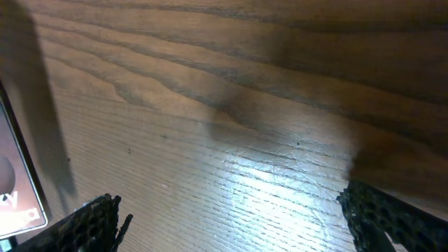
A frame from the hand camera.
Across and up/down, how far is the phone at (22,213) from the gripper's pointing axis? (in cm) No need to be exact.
left by 18 cm, down by 9 cm

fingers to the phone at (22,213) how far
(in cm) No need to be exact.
22 cm

